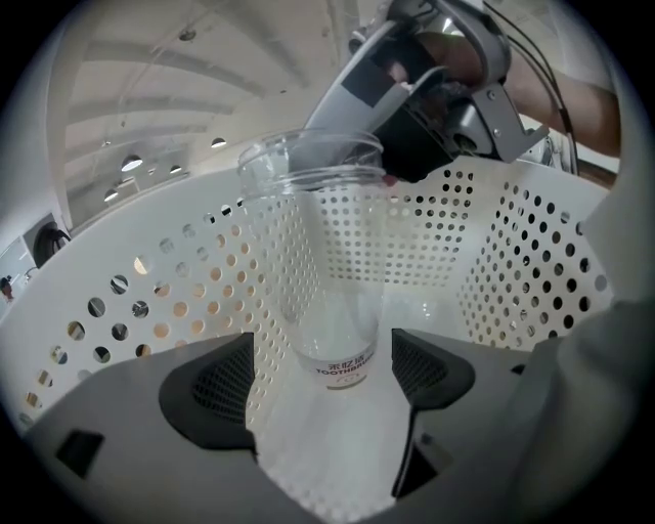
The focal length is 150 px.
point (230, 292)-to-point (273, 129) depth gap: 3.943 meters.
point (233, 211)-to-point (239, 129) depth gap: 3.833 meters.
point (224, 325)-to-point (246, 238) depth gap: 0.022 meters.
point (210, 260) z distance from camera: 0.092 meters.
